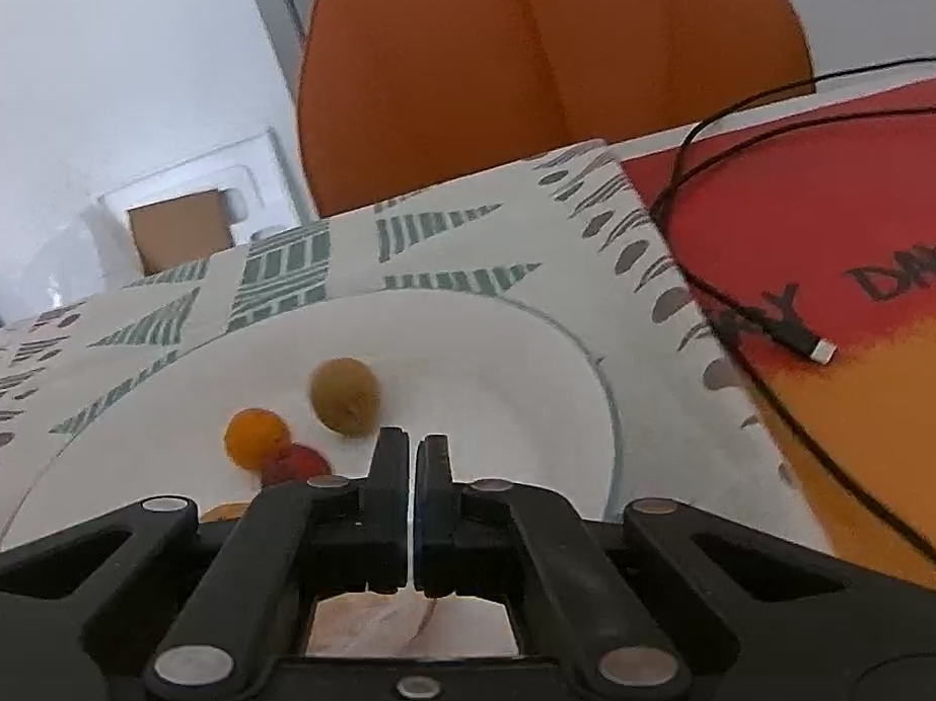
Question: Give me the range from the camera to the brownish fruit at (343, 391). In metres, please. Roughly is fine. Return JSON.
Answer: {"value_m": 0.26}

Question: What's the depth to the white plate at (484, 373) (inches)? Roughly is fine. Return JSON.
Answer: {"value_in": 10}

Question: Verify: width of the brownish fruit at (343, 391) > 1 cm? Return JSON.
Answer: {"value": true}

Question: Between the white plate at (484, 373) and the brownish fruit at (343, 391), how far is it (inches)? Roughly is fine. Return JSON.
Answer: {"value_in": 2}

